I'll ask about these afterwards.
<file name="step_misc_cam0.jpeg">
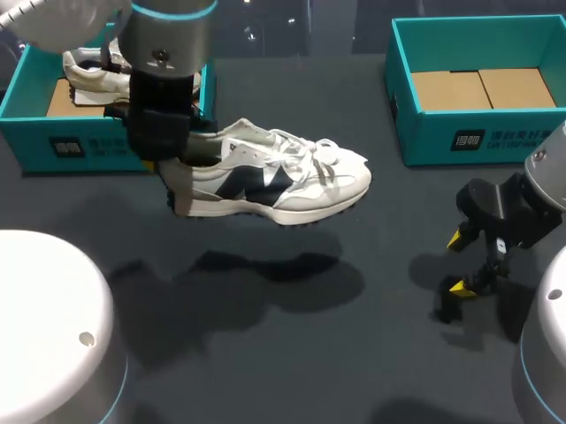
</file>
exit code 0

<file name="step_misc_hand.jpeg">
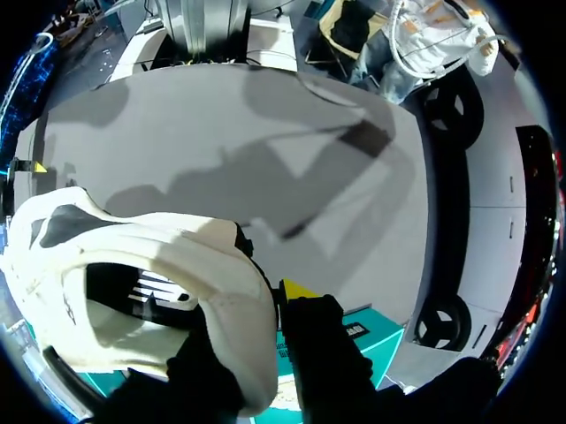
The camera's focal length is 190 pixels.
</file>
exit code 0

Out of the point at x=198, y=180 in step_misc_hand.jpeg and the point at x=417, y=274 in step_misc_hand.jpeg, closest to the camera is the point at x=198, y=180 in step_misc_hand.jpeg.
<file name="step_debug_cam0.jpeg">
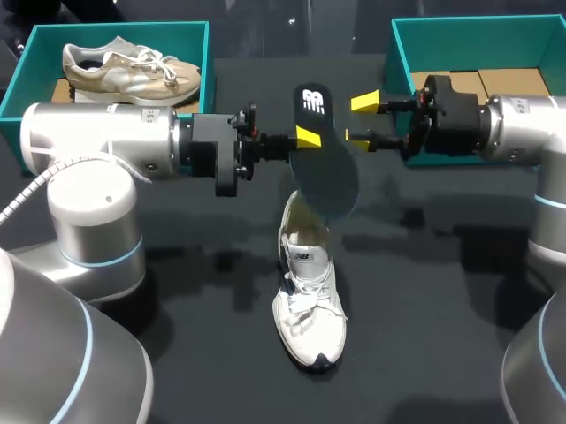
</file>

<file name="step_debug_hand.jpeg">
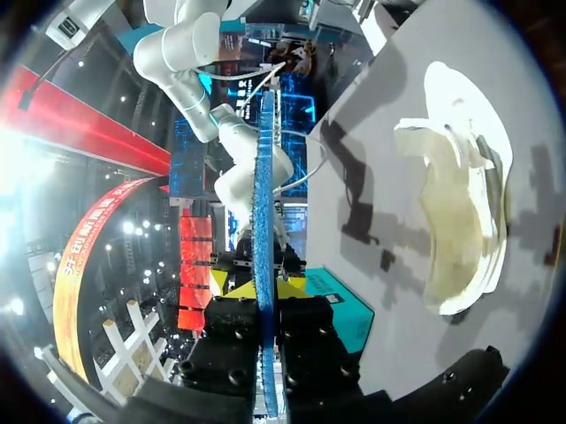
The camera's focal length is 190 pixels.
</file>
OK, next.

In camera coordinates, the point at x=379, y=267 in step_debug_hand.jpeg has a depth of 35.9 cm.
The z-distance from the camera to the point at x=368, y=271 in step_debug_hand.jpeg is 40.1 cm.
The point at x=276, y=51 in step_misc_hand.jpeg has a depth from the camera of 57.5 cm.
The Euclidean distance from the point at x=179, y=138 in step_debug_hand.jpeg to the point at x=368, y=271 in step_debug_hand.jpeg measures 278.0 cm.
